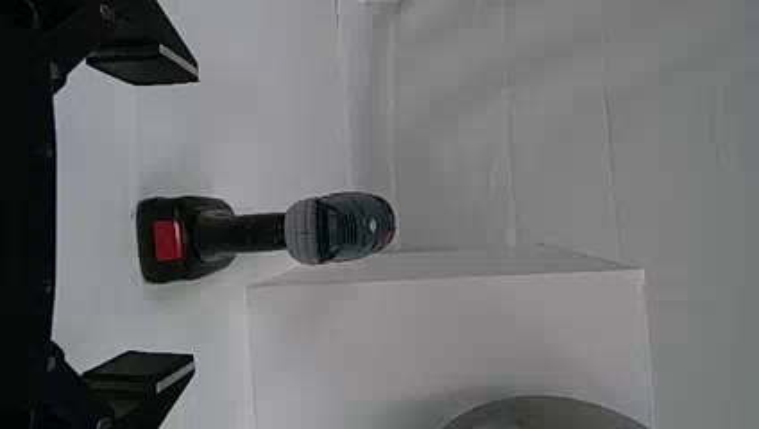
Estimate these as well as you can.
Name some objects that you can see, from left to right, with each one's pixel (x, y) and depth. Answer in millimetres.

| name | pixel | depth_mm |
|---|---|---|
| black cordless drill | [183, 238] | 278 |
| white box | [392, 340] | 400 |

